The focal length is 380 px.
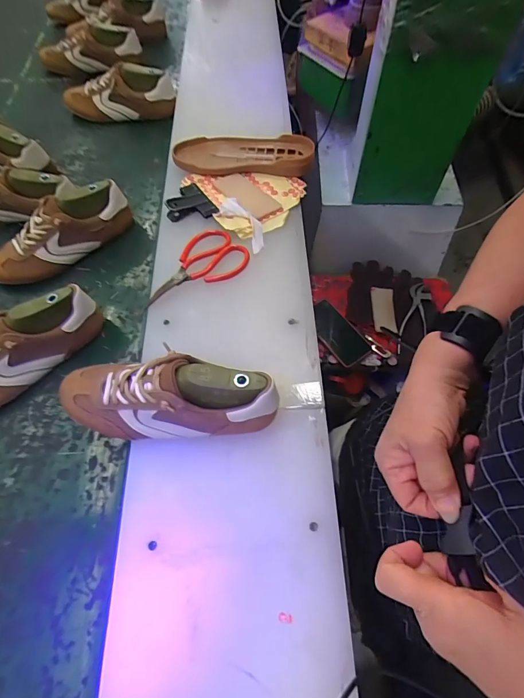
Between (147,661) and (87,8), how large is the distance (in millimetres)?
1583

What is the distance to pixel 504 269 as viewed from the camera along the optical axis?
12.34 inches

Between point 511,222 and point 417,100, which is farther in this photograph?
point 417,100

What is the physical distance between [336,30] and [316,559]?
36.68 inches

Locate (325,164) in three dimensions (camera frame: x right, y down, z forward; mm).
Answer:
(149, -432, 882)

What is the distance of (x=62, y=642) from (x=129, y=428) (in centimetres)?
23.7

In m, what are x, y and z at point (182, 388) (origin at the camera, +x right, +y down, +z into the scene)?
(-0.086, 0.042, 0.406)

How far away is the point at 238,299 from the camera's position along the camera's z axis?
57.4 cm

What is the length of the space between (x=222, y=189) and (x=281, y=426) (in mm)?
454

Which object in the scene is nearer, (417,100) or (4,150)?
(417,100)

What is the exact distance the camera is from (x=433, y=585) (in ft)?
0.797

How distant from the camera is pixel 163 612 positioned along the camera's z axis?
0.383m

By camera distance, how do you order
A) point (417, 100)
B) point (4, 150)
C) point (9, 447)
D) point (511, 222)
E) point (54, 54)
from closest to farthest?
1. point (511, 222)
2. point (9, 447)
3. point (417, 100)
4. point (4, 150)
5. point (54, 54)

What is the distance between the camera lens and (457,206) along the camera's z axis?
804 millimetres

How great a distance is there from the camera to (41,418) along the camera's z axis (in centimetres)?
54.5

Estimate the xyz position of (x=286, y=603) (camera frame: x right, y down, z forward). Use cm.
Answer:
(2.6, 26.0, 38.4)

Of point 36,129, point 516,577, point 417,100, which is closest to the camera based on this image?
point 516,577

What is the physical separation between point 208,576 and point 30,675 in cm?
21.5

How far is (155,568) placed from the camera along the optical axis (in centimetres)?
40.0

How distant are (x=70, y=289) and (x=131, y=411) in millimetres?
237

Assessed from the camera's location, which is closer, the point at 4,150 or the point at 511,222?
the point at 511,222

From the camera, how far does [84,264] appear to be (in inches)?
26.91

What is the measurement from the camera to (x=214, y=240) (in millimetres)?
632
